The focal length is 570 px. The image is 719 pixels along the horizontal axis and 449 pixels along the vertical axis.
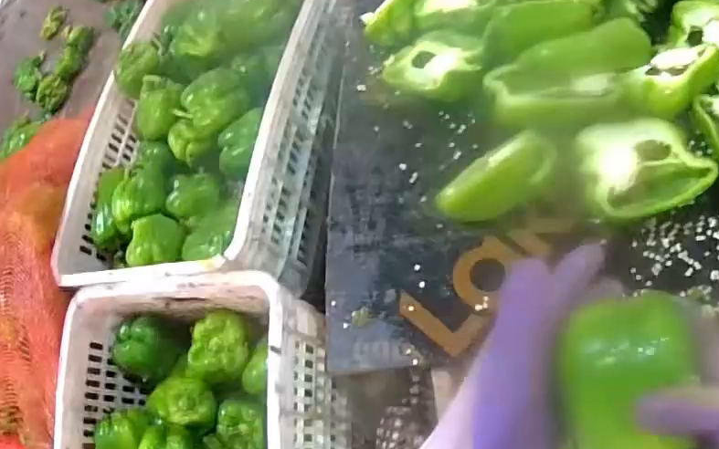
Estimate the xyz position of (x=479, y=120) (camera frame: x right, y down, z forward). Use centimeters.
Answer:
(10.7, -9.9, 52.2)

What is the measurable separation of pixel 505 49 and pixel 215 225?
413 millimetres

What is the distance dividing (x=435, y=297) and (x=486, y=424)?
0.217 m

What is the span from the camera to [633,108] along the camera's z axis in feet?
1.440

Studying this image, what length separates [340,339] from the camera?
48.6 cm

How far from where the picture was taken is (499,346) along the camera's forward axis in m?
0.261

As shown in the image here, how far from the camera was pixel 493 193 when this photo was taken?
438 millimetres

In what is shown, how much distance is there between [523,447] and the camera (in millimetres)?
266

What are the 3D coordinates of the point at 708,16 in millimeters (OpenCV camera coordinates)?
(296, -219, 435)

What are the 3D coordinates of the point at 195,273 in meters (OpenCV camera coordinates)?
(-0.181, 0.042, 0.599)

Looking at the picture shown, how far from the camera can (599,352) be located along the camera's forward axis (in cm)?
24.9

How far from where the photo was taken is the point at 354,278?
504 mm

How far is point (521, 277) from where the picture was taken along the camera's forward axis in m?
0.264

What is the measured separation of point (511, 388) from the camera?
0.258 m
